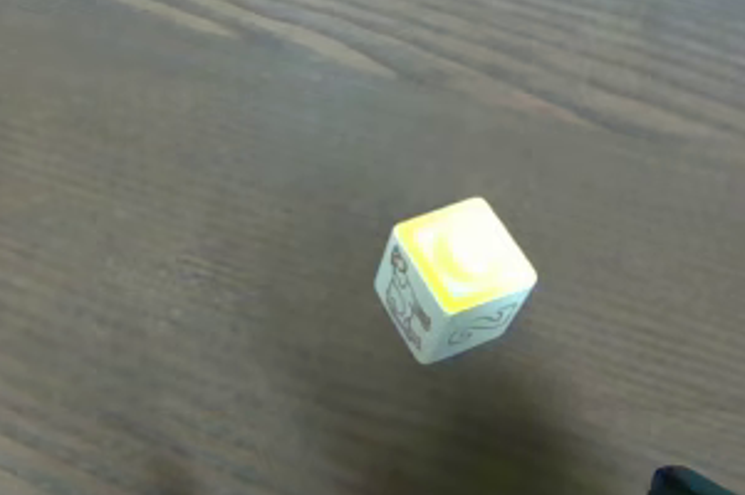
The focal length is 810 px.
Question: Camera distance of the block near x=456, y=275 in inches? Number only.
Answer: 8.2

Question: Is the block near x=456, y=275's width bigger than 1 inch? Answer yes or no.
Answer: yes

